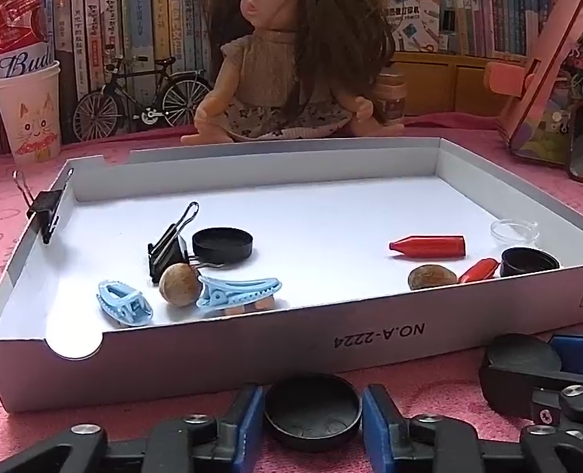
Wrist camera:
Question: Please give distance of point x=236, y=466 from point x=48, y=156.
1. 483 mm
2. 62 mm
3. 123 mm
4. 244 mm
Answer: 1.

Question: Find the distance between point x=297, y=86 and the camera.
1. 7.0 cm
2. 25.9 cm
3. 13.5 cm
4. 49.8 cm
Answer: 4.

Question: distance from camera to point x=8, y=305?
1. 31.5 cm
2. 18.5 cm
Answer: 2.

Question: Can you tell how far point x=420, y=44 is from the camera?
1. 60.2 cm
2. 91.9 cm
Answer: 1.

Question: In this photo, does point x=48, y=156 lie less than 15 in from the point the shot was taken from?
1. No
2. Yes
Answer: 1.

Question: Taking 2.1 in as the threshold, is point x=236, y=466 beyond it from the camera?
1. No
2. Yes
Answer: 2.

